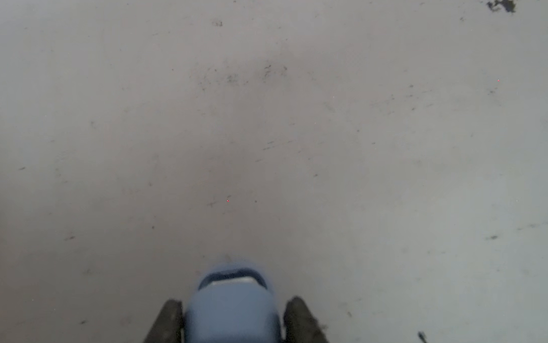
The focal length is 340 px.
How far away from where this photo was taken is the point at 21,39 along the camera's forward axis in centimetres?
12.7

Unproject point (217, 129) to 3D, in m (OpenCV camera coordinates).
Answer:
(-0.022, -0.016, 0.130)

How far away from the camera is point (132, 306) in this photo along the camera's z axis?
12.2 centimetres

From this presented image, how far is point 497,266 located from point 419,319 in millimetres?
32

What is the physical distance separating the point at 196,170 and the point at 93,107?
48 mm

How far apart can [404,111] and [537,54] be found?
0.06 metres

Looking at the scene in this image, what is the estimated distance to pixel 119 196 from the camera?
0.408 ft

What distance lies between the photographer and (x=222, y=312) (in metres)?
0.09

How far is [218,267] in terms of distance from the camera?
124 millimetres

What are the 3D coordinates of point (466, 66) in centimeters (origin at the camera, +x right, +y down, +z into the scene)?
(7.4, -3.9, 14.0)

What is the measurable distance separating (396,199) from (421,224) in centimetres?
1.1

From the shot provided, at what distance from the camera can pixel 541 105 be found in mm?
140

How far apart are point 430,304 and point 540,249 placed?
42 millimetres

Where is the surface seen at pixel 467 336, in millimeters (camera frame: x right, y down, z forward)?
(62, 49, 130)

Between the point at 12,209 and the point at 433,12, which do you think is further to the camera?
the point at 433,12

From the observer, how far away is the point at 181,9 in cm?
13.3

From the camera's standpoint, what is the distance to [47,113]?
0.12 metres

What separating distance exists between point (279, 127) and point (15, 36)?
11.7 centimetres

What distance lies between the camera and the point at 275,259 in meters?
0.13
